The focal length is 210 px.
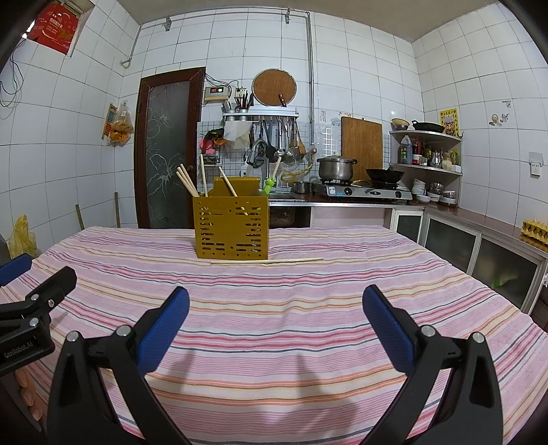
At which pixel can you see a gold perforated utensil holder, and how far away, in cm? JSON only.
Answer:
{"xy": [231, 228], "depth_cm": 40.9}

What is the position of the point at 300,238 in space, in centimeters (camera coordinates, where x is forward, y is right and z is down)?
(53.1, 6.4, 3.5)

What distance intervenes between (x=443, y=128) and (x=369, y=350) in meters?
2.073

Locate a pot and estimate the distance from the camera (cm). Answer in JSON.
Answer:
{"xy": [336, 168], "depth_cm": 132.9}

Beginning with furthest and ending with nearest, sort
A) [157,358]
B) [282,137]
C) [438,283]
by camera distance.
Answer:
[282,137] → [438,283] → [157,358]

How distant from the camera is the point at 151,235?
0.535 metres

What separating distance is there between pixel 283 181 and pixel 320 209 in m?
0.537

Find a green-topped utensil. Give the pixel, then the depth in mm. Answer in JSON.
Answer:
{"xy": [269, 182], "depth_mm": 440}

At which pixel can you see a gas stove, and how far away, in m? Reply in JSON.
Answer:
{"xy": [368, 191], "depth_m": 1.290}

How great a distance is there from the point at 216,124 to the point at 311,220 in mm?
1092

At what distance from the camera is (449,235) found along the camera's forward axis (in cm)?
106.8

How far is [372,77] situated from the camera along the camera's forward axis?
5.064 feet

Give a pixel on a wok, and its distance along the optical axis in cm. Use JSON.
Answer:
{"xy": [383, 174], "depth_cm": 137.6}

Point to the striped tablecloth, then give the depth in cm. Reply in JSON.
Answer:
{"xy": [274, 308], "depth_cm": 26.7}

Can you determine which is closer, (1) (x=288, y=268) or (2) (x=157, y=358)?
(2) (x=157, y=358)

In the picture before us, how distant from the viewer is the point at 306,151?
1.618 m

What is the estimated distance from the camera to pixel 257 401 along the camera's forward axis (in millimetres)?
130

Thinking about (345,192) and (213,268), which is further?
(345,192)

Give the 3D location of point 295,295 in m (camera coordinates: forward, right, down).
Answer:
(0.295, 0.030, 0.104)

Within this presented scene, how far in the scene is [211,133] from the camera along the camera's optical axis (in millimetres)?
1470

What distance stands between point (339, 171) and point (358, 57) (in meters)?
1.372

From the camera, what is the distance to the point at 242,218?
40.3cm

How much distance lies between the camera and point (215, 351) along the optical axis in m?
0.187
